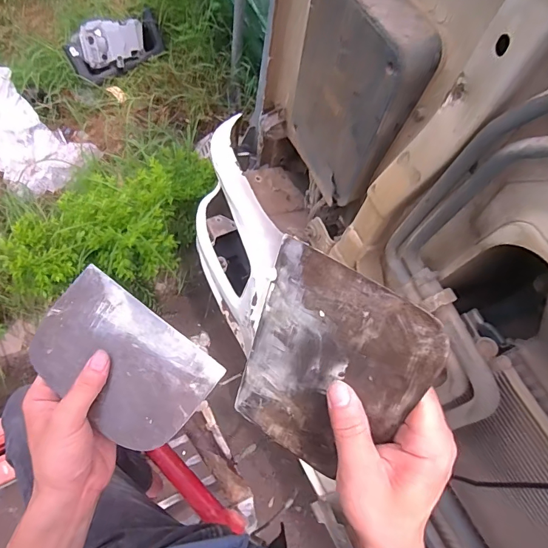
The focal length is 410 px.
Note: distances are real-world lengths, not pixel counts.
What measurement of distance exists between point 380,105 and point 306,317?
0.442 m

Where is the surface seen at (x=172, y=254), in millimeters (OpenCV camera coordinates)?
(-519, -92, 2007)

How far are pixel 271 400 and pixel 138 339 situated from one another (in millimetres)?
125

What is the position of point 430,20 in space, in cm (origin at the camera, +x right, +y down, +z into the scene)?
(18.9, -31.3, 58.4)

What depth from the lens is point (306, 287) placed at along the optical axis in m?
0.270

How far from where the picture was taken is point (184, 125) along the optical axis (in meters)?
2.506

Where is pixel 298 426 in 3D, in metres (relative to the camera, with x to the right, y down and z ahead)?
(0.019, 0.126, 0.327)

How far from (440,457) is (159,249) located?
178.7cm

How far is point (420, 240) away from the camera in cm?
64.2

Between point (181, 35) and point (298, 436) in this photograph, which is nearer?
point (298, 436)

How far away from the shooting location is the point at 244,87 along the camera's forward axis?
2.494 meters

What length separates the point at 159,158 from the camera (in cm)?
210.6

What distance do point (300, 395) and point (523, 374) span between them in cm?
47.3

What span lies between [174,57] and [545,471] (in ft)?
8.938

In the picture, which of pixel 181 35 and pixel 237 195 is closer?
pixel 237 195

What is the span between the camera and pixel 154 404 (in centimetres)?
32.0

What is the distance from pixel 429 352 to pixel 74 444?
10.25 inches

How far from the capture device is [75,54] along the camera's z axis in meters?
2.426

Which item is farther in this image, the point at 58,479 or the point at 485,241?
the point at 485,241

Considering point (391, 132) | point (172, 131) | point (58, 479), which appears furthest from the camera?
point (172, 131)

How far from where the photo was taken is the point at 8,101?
2263mm

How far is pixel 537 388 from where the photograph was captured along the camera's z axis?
63.1 cm

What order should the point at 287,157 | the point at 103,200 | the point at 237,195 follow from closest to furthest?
the point at 237,195 → the point at 287,157 → the point at 103,200
